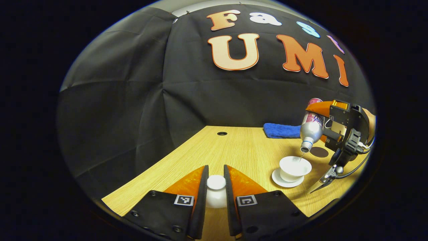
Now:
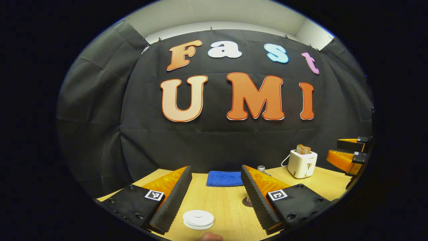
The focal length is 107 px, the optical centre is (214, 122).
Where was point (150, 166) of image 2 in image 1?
[197, 124]
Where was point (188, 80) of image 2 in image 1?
[239, 36]
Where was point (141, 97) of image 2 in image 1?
[186, 52]
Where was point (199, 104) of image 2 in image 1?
[255, 54]
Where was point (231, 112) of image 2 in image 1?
[286, 64]
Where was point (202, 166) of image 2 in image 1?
[258, 118]
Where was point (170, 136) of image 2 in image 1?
[224, 87]
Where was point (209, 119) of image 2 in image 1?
[266, 68]
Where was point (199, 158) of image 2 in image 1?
[256, 110]
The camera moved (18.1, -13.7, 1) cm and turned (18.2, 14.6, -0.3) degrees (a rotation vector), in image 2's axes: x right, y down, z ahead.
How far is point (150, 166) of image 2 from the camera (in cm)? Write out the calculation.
Same point in image 1: (197, 124)
Lens distortion: too large to triangulate
Depth by eye ≈ 61.8 cm
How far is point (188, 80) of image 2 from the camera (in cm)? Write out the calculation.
Same point in image 1: (239, 36)
Lens distortion: too large to triangulate
Depth by eye ≈ 61.0 cm
